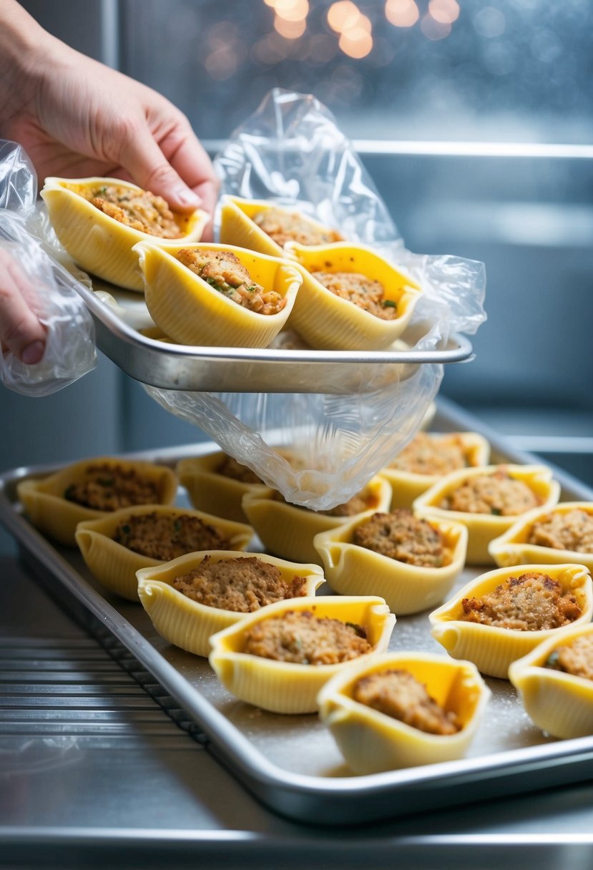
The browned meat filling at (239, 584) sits 60.3 cm from the camera.
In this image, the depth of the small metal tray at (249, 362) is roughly 57.8 cm.
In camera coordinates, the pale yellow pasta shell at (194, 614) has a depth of 59.1 cm.
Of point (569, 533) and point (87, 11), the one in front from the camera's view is point (569, 533).
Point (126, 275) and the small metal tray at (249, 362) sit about 8.2 cm from each other.
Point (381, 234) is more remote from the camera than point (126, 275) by 13.0 cm.
